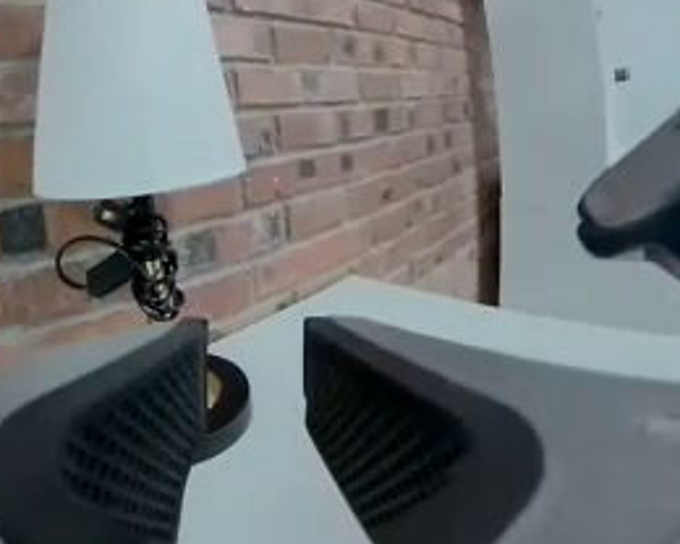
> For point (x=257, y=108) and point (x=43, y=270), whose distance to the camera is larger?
Point (x=257, y=108)
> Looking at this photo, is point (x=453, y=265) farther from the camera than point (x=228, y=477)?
Yes
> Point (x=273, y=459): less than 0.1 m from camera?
No
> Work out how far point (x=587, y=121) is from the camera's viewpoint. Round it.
0.78 m
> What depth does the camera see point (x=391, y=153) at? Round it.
0.67 m
